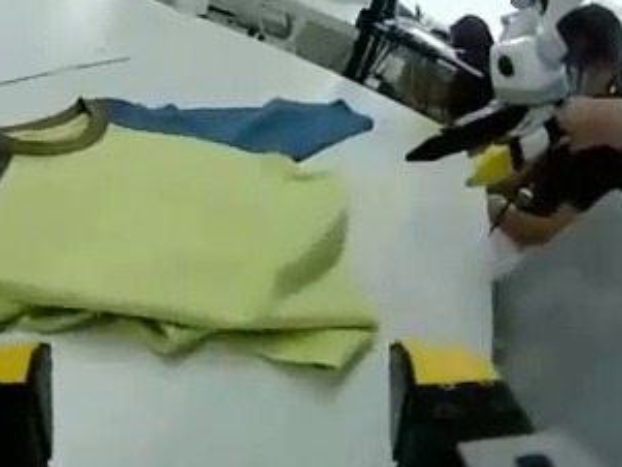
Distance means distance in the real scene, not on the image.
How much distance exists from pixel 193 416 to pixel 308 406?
0.07 m

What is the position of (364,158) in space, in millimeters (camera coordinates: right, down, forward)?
(74, -99, 579)

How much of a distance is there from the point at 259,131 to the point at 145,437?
1.279 ft

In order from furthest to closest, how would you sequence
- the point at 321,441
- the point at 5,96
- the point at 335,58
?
1. the point at 335,58
2. the point at 5,96
3. the point at 321,441

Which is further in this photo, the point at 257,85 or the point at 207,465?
the point at 257,85

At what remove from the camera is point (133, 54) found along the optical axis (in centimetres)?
58.4

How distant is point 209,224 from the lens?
1.076 feet

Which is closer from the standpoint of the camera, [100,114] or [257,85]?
[100,114]

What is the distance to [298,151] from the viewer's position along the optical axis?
1.656 feet

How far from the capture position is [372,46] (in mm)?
1123

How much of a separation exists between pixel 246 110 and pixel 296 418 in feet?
1.38

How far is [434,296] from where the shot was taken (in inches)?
14.85

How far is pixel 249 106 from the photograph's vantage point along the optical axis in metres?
0.58

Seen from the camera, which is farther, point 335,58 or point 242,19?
point 242,19

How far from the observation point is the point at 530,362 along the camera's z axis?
1.059 ft

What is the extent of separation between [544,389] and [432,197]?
12.52 inches

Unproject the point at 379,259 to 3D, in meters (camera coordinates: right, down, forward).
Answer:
(0.062, 0.024, 0.393)

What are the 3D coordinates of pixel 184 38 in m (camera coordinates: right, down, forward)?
(-0.235, -0.376, 0.755)

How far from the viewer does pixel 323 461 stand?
0.21m

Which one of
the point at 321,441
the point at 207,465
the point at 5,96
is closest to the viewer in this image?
the point at 207,465

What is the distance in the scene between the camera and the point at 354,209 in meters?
0.45

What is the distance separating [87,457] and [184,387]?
67mm

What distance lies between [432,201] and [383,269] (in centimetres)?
20.0
